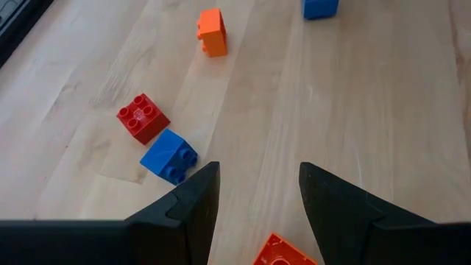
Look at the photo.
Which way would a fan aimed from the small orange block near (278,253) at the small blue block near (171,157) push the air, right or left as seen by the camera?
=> left
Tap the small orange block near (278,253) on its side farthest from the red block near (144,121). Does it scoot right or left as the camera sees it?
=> left
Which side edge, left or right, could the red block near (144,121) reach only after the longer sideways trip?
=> right
